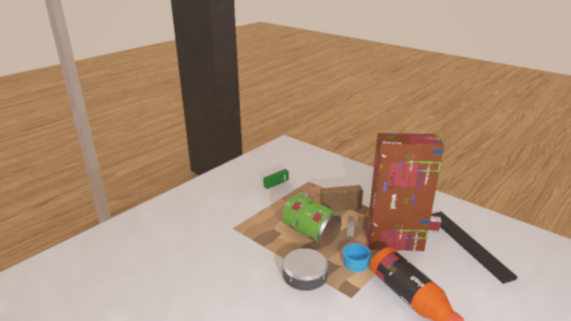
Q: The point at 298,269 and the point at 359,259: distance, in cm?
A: 14.2 cm.
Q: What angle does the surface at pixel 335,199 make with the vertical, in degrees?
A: 0°.
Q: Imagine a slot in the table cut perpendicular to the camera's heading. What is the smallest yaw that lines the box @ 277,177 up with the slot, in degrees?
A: 40°.
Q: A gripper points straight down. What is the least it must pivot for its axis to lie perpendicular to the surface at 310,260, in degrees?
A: 0°.
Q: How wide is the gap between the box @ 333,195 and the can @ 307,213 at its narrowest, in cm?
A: 4.0 cm.
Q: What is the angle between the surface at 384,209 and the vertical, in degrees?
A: 0°.
